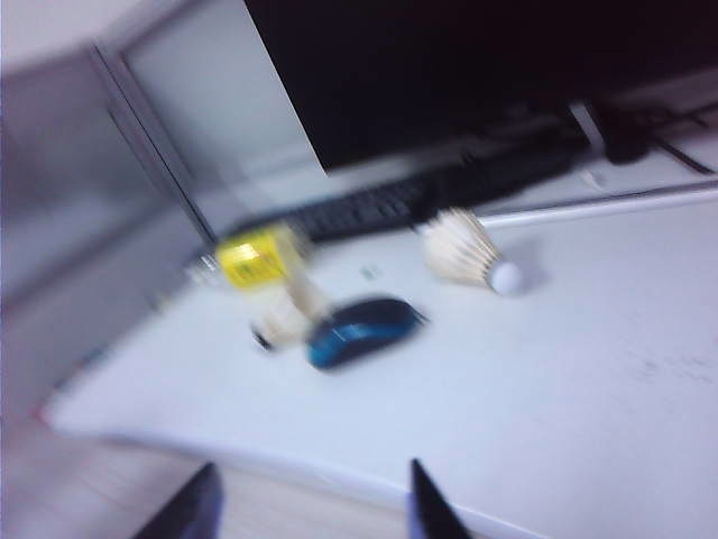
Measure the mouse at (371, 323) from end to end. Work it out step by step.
Physical size: about 9.1 cm
Endpoints: (309, 348), (412, 307)
Size in the image = sqrt((412 - 309)^2 + (348 - 307)^2) = 111 px
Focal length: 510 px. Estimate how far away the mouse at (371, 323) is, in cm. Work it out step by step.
Distance = focal length * physical size / size in the image = 510 * 9.1 / 111 = 41.8 cm
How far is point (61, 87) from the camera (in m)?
0.846
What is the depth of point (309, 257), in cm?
64.0
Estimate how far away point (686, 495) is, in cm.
22.0
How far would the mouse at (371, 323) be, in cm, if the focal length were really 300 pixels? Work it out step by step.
Distance = focal length * physical size / size in the image = 300 * 9.1 / 111 = 24.6 cm
